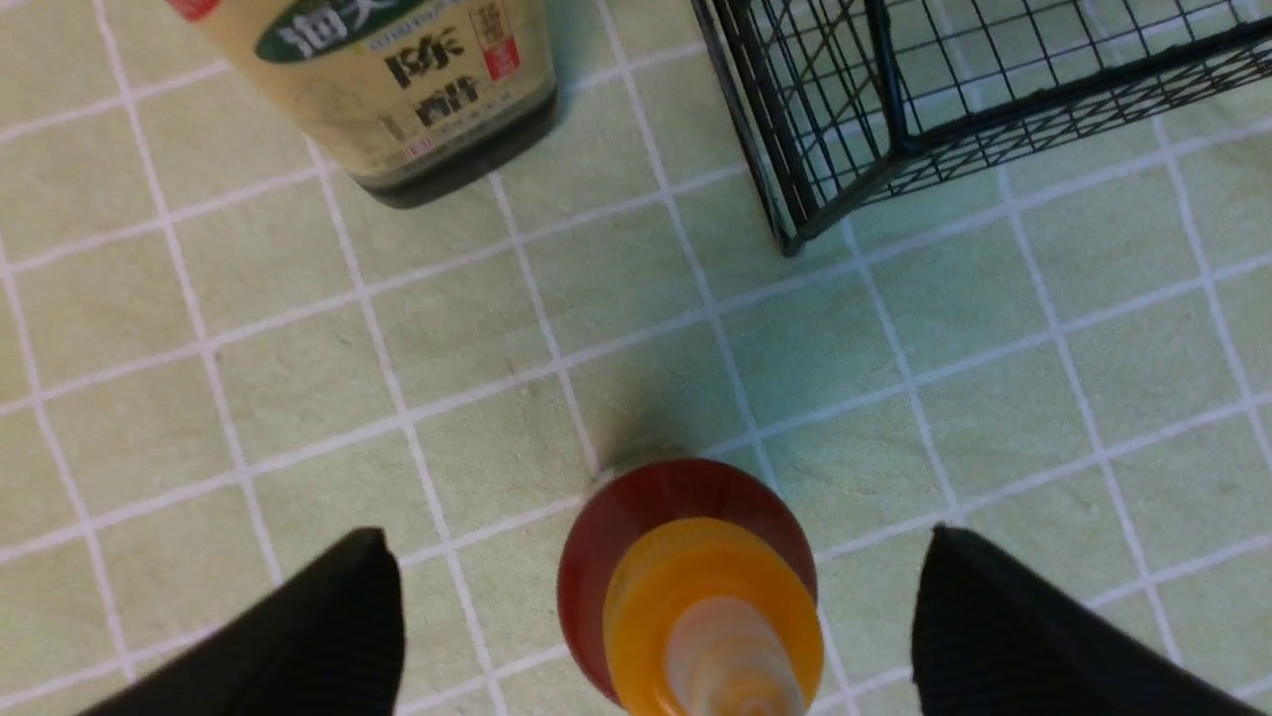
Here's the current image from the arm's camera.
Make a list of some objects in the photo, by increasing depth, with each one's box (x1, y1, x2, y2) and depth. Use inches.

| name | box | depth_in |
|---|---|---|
| sauce bottle | [557, 458, 824, 716] | 4.8 |
| sauce bottle | [167, 0, 557, 208] | 7.8 |

